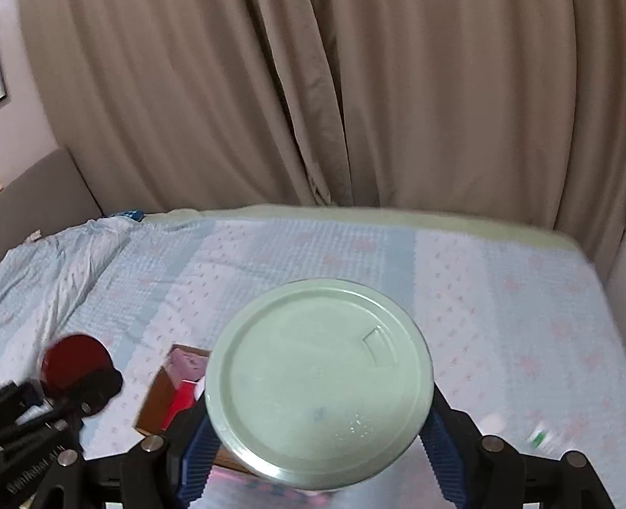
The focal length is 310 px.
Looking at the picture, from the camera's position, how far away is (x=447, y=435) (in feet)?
0.233

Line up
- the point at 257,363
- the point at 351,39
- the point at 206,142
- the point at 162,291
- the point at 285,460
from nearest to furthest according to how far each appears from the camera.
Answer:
1. the point at 285,460
2. the point at 257,363
3. the point at 351,39
4. the point at 162,291
5. the point at 206,142

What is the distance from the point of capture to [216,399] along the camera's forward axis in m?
0.081

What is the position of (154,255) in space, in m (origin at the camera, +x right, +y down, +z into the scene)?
(-0.494, -0.011, 0.886)

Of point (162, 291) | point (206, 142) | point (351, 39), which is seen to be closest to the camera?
point (351, 39)

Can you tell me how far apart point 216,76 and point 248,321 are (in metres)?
0.854

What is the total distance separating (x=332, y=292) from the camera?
102mm

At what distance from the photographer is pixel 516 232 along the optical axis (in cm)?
71.8

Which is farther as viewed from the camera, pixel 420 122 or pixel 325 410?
pixel 420 122

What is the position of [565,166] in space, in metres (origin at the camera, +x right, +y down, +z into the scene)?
(0.656, -0.263, 0.603)

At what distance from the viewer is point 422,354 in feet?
0.290

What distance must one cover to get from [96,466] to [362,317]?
0.316 feet

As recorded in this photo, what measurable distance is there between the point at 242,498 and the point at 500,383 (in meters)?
0.464

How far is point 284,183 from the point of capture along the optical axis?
96.3cm

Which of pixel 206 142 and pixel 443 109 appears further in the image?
pixel 206 142

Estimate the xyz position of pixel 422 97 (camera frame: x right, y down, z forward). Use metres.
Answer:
(0.262, -0.397, 0.671)

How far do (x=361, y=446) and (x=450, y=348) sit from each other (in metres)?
0.504

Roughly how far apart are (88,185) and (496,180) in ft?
4.757

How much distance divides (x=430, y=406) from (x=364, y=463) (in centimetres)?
2.7

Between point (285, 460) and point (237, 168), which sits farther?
point (237, 168)

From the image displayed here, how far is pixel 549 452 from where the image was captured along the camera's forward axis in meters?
0.286

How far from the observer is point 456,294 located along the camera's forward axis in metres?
0.594

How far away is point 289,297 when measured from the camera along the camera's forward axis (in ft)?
0.338
